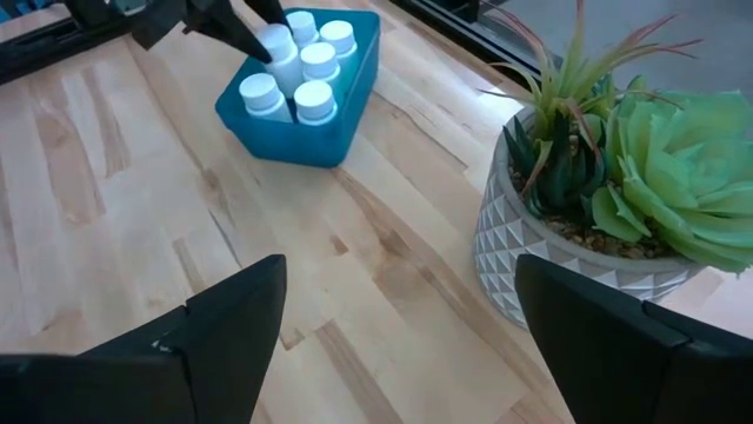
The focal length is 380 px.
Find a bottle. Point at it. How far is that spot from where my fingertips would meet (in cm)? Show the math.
Where the fingertips would meet: pixel (411, 275), depth ≈ 10.9 cm
Bottle: pixel (314, 99), depth ≈ 34.8 cm
Forward = object depth - fingertip depth = 34.8 - 10.9 = 23.9 cm
Right of the fingertips ≈ -6.4 cm
Down from the fingertips ≈ -11.8 cm
Distance = sqrt(forward^2 + right^2 + down^2) = sqrt(23.9^2 + (-6.4)^2 + (-11.8)^2) = 27.4 cm
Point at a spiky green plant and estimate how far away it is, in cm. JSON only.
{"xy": [678, 192], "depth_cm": 16.5}
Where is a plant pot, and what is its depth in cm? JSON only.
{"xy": [513, 234], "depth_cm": 21.8}
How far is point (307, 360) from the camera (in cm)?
29.2
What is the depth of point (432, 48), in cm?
49.2
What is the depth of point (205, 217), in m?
0.38
